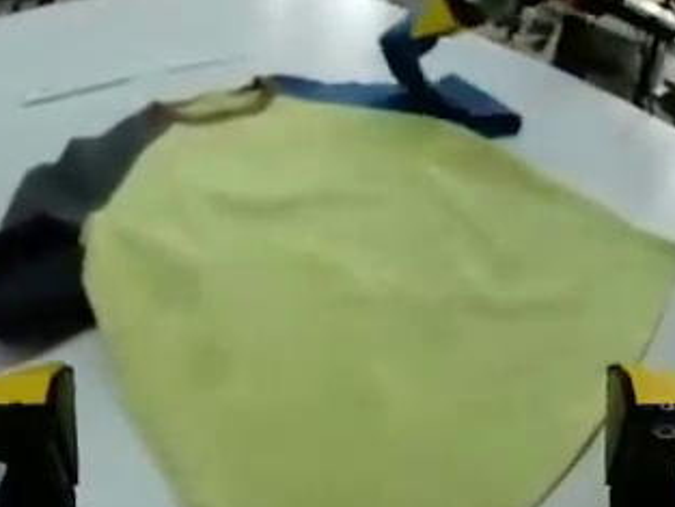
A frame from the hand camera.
Depth reading at the point at 488,354?
approx. 22.4 cm
Find the depth of the point at 397,39.
approx. 37.5 cm
I'd like to know the distance between the point at 512,357 and the point at 397,39.
approx. 29.1 cm
Depth reading at the point at 542,473?
approx. 17.4 cm
Which is closer: the point at 512,357, the point at 529,98?
the point at 512,357
Find out if the point at 490,367 is farther than 9 cm from the camera
Write 1 for yes and 0 for no.
1
I want to know how far the point at 645,14 is from the camera.
approx. 55.6 cm
